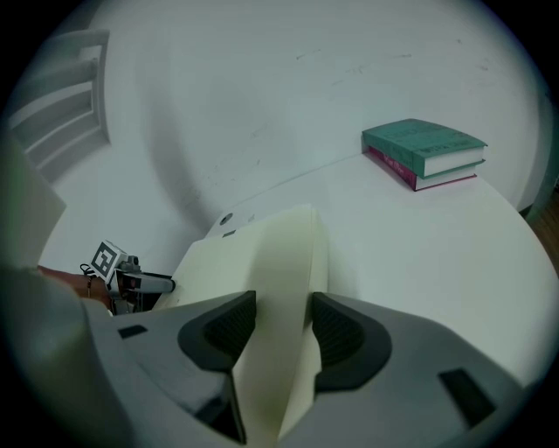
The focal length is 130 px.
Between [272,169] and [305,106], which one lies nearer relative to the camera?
[305,106]

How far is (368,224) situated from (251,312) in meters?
0.20

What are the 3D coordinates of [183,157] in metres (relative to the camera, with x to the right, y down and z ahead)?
(-0.404, -0.283, 0.440)

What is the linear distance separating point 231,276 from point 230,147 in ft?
1.42

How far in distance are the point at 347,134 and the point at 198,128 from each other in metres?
0.49

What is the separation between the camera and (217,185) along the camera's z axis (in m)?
0.52

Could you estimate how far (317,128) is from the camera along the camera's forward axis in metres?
0.32

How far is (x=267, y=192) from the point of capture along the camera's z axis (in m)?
0.47

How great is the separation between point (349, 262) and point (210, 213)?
2.249 ft

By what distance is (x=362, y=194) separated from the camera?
0.758 ft

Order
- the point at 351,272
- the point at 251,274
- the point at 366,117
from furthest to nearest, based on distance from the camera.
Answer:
the point at 366,117, the point at 351,272, the point at 251,274

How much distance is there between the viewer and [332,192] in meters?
0.28

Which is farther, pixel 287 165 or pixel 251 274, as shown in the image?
pixel 287 165

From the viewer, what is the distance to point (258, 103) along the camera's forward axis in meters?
0.29

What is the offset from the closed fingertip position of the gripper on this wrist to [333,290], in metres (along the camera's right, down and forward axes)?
(0.071, 0.028, 0.040)

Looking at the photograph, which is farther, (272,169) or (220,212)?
(220,212)

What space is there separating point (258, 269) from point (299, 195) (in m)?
0.26

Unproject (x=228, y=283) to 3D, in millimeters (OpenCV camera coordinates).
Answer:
(-57, 63, 132)

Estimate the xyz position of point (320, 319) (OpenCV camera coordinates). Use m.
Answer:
(0.030, 0.072, 0.086)

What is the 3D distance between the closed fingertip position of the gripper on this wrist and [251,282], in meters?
0.03

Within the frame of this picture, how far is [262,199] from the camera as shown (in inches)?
17.92

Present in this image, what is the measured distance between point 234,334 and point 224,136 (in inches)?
19.81

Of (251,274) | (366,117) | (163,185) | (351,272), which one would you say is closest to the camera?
(251,274)

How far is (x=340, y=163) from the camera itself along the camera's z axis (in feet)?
1.19

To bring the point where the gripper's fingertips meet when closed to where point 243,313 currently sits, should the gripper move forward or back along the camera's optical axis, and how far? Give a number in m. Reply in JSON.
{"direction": "back", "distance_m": 0.022}

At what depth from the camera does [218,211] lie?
62.7 cm

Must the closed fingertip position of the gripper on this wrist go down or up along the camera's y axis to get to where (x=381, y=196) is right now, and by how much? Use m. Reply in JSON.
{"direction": "up", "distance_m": 0.105}
